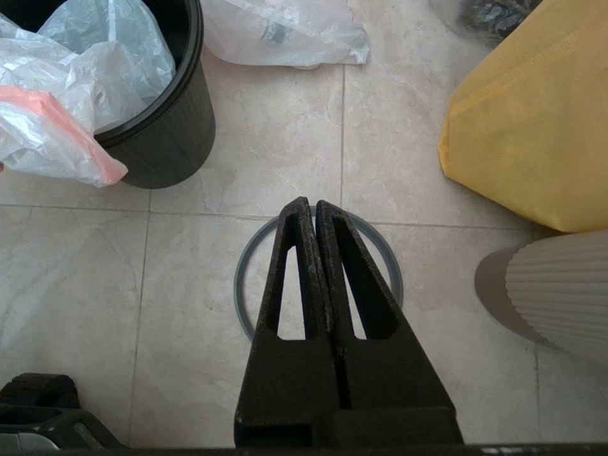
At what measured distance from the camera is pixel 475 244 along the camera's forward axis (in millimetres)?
640

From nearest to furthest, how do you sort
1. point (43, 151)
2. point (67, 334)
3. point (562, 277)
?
point (43, 151) < point (562, 277) < point (67, 334)

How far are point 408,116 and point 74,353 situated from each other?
0.626 metres

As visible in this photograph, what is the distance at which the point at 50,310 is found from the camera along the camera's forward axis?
0.582 meters

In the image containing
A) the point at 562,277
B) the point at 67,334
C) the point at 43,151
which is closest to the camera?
the point at 43,151

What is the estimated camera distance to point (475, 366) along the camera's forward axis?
0.628 meters

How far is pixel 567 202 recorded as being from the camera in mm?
491

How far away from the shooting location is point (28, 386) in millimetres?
493

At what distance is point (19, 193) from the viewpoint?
0.600 m

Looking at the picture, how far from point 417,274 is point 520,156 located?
0.720ft

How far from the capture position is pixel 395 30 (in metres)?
0.663

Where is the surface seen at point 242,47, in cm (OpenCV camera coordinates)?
(-8.9, -25.9, 57.3)

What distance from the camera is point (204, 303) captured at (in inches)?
23.68

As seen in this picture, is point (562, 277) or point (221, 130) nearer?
point (562, 277)

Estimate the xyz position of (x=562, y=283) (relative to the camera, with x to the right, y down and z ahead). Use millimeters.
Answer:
(280, 60, 451)

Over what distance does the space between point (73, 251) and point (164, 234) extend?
0.459ft

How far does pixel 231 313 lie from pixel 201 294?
0.053m

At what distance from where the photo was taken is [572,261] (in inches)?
17.66

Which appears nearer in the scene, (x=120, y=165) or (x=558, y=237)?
(x=120, y=165)

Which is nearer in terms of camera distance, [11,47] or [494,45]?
[11,47]

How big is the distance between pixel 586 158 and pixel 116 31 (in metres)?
0.540

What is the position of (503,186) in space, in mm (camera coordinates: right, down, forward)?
(262, -55, 548)

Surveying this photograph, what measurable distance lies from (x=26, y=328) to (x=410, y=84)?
27.60 inches
